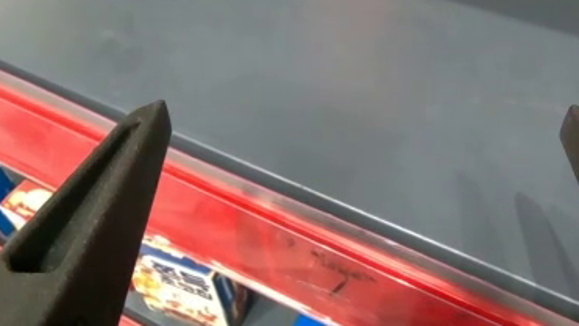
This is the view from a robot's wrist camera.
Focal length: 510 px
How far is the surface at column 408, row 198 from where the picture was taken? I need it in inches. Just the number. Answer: 7.0
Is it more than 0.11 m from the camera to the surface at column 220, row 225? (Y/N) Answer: Y.
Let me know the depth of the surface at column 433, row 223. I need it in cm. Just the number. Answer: 17.1
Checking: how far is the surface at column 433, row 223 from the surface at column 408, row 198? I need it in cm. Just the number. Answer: 1.3
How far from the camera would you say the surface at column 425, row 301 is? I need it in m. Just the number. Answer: 0.165
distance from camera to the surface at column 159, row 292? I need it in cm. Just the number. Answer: 52.3
